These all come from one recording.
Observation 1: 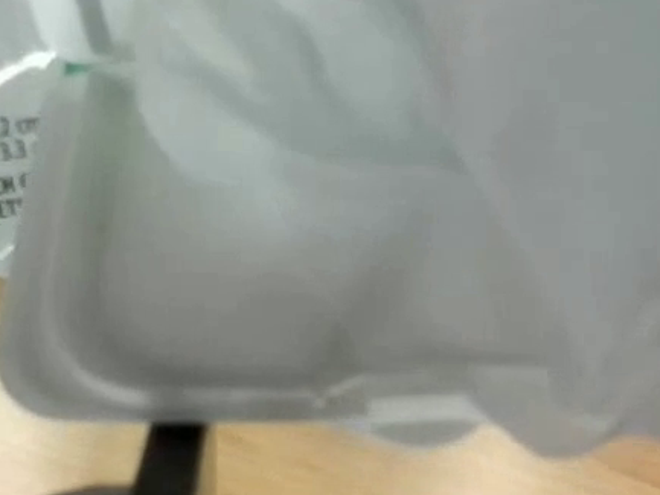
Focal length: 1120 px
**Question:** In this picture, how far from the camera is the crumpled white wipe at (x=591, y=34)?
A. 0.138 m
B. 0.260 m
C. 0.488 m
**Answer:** A

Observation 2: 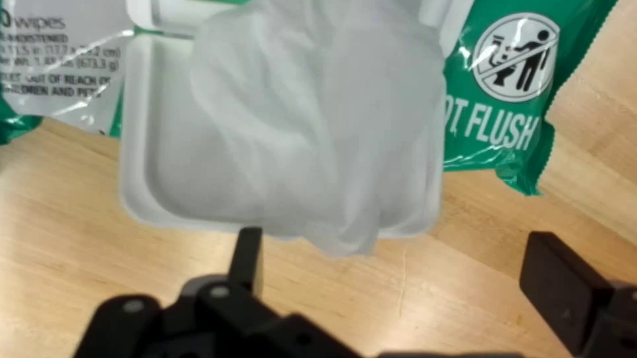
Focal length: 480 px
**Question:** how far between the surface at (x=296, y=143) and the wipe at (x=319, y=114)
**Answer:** 0.012 m

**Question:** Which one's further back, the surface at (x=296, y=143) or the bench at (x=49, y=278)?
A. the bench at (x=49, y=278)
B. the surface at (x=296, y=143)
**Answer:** A

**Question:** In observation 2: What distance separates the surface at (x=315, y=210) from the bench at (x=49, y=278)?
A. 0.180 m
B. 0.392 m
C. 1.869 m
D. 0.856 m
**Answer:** A

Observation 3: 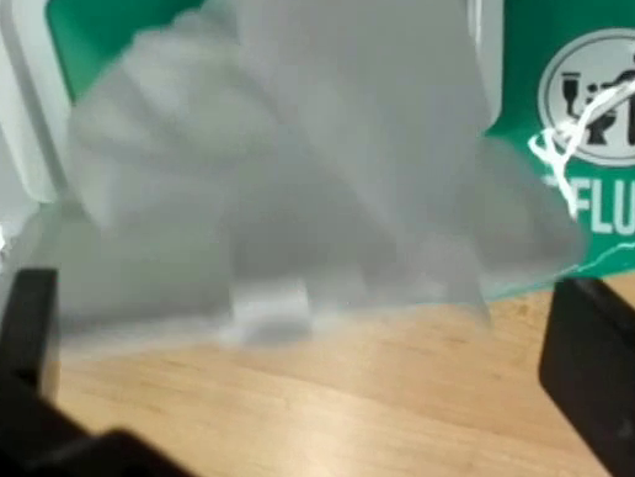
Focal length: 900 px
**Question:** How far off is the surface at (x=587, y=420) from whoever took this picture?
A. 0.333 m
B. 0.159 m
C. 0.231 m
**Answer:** B

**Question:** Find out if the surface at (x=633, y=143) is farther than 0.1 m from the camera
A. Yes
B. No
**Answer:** A

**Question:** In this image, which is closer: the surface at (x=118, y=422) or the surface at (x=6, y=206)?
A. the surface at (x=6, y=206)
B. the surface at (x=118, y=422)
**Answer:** A

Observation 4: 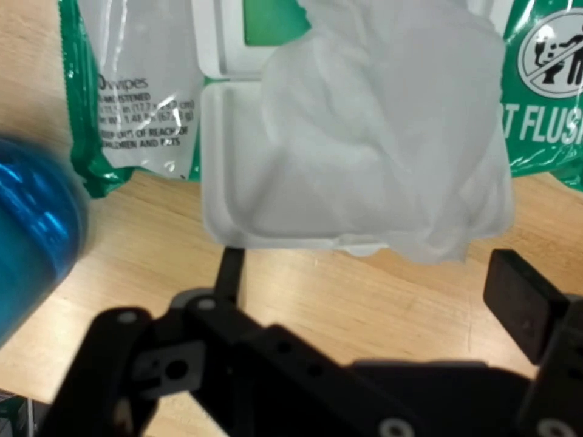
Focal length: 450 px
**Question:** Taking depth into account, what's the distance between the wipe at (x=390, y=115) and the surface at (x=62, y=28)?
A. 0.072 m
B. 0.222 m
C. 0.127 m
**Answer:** C

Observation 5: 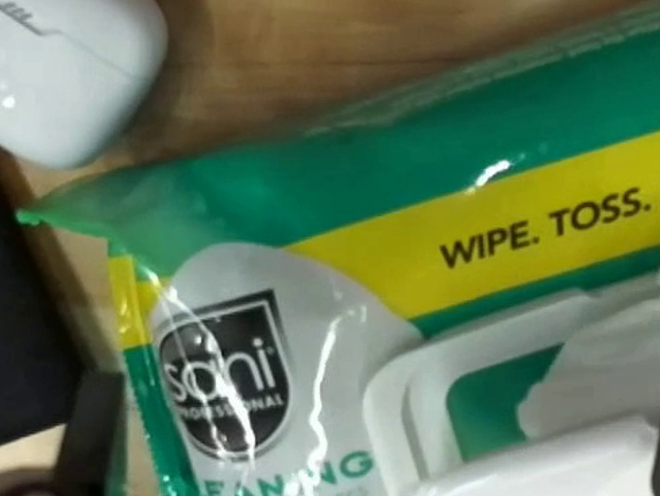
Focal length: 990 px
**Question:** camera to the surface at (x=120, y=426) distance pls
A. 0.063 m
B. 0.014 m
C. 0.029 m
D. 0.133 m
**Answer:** D

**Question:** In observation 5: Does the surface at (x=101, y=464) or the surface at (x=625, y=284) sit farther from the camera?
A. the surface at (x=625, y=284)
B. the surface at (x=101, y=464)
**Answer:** A

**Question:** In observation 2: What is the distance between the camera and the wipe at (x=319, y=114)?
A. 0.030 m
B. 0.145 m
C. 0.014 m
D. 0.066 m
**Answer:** B

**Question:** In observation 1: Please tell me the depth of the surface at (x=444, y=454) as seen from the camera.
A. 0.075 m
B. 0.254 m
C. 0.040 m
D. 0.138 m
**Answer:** B

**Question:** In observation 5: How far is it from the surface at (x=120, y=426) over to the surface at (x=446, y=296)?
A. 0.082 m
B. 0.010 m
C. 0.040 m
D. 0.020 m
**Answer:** A

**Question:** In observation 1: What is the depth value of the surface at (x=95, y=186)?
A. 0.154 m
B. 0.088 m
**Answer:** A

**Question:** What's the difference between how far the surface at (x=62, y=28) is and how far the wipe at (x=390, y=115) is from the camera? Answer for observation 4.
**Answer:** 0.027 m

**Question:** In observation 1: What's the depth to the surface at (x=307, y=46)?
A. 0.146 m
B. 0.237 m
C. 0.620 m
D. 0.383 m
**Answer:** A

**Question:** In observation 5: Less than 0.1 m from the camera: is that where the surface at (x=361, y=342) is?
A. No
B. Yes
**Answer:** A

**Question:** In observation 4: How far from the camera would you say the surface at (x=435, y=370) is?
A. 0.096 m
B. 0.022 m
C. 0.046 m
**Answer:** A

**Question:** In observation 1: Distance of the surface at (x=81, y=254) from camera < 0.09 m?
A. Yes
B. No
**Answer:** B

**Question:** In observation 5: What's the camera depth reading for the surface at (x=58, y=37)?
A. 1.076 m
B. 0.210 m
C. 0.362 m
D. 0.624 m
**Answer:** B

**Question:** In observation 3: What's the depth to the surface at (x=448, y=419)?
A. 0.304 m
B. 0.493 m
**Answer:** A

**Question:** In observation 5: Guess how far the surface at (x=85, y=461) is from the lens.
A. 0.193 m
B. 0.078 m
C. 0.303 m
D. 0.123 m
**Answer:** D

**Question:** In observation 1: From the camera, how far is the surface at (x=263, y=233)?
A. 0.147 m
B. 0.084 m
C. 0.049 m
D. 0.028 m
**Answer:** A

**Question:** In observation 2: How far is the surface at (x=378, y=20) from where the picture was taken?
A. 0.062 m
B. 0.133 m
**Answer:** B

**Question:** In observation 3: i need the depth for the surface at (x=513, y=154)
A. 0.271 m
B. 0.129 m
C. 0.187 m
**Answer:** C

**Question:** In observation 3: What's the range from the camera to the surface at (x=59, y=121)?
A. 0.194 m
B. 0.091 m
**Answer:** A

